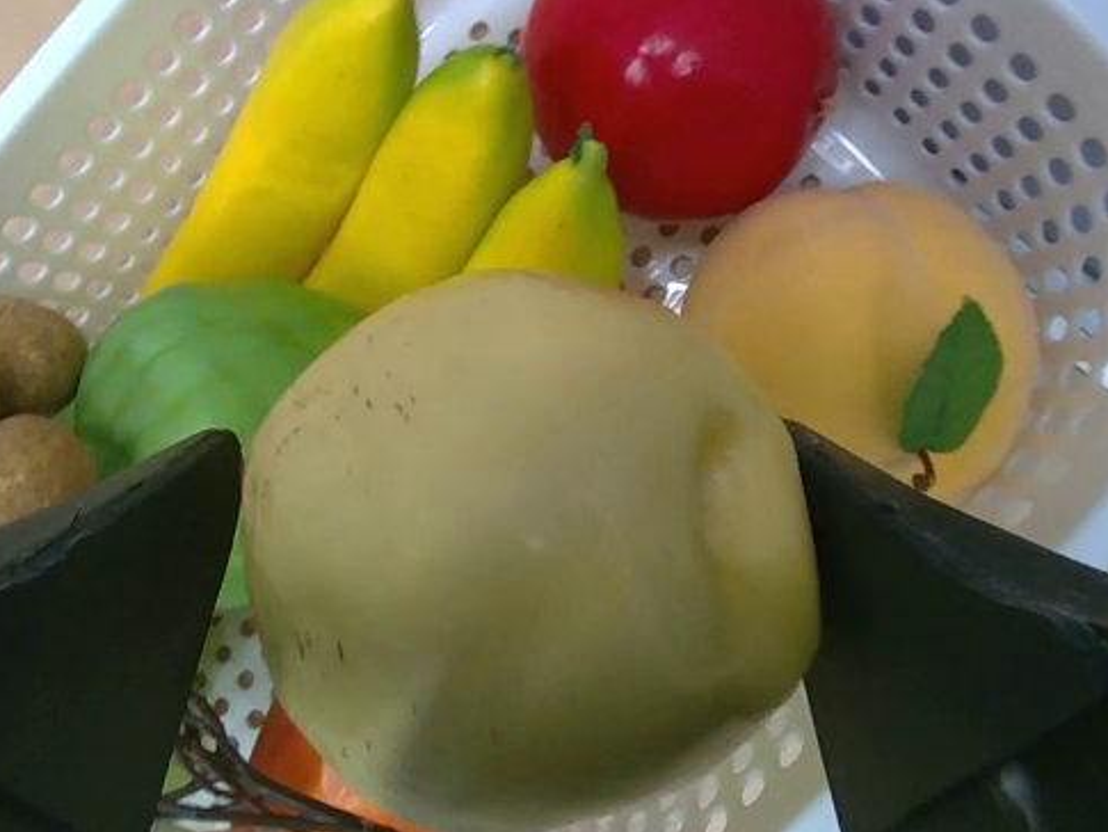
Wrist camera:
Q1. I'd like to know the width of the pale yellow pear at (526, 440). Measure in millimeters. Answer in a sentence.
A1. The span of the pale yellow pear at (526, 440) from edge to edge is 69 mm.

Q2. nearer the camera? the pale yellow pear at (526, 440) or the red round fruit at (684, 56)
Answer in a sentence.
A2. Of the pale yellow pear at (526, 440) and the red round fruit at (684, 56), the shallower in depth is the pale yellow pear.

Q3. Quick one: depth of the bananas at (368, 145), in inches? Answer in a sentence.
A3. The camera sees the bananas at (368, 145) at a depth of 7.7 in.

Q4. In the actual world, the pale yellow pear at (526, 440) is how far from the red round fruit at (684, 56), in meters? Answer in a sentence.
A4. The pale yellow pear at (526, 440) and the red round fruit at (684, 56) sit about 0.126 m from each other.

